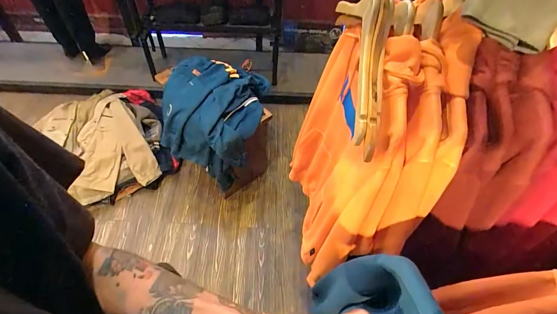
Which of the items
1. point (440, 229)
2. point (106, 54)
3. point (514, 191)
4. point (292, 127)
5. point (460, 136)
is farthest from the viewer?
point (106, 54)

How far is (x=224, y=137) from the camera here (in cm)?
132.7

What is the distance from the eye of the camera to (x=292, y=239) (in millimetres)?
1491

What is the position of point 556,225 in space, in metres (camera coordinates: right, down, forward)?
(0.536, 0.132, 0.642)

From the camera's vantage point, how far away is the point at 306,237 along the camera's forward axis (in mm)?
993

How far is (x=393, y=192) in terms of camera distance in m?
0.613

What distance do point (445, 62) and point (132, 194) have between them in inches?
60.55

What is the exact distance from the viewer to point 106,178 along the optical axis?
1579mm

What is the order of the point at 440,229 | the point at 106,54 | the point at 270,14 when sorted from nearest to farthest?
1. the point at 440,229
2. the point at 270,14
3. the point at 106,54

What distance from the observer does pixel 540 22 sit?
1.615 ft

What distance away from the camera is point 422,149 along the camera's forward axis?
54.5 cm

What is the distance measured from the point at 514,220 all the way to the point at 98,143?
176.8 centimetres

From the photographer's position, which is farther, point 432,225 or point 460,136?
point 432,225

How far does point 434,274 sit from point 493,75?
19.34 inches

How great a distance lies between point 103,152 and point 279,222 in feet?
3.304

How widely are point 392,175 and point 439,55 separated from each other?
22.0 cm

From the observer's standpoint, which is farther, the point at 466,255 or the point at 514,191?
the point at 466,255

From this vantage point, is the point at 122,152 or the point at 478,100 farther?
the point at 122,152

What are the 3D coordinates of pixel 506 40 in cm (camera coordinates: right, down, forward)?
(35.5, -18.4, 49.9)

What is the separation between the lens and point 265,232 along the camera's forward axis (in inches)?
61.07

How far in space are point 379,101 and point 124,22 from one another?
7.709 feet

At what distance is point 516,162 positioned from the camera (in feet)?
1.814

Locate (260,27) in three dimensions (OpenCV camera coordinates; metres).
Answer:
(-0.125, -0.852, 1.974)
